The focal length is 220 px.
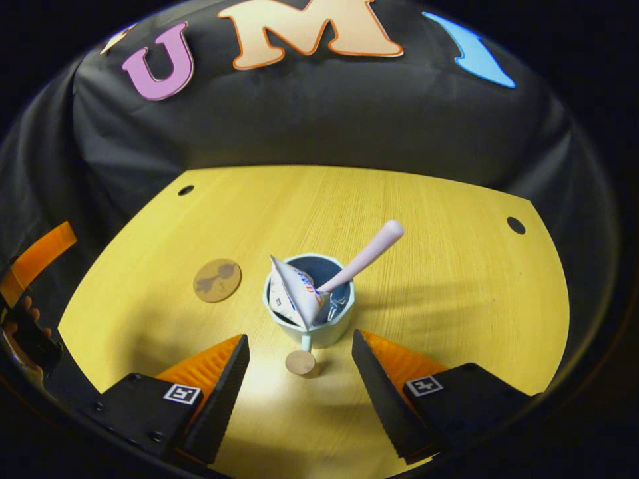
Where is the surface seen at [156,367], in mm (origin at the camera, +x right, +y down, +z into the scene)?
(-224, 207, 182)

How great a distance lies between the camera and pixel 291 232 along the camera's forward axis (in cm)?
35.4

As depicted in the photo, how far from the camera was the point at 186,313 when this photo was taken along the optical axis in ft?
0.83

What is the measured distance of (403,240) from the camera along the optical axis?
31.2 centimetres

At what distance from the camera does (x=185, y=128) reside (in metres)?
0.45

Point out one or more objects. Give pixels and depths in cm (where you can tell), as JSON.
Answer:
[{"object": "round brown coaster", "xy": [217, 279], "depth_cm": 29.2}, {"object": "crumpled white toothpaste tube", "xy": [291, 298]}, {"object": "pink toothbrush", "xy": [366, 253]}, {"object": "pale blue cup", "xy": [328, 335], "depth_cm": 16.5}, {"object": "yellow desktop", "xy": [442, 279], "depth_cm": 25.1}]

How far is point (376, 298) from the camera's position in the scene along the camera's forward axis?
0.816ft

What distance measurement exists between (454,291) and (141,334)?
470 mm

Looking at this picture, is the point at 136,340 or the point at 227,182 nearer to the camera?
the point at 136,340

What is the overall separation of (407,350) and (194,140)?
0.70 metres

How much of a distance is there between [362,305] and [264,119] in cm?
50.8

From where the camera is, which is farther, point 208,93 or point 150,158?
point 150,158

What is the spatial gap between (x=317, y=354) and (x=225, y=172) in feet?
1.98

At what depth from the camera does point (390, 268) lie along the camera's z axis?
27.8 centimetres

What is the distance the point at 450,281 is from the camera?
0.25 m

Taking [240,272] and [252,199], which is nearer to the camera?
[240,272]

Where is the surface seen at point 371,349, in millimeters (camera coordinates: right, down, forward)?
(33, 74, 111)

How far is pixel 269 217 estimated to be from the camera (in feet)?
1.28
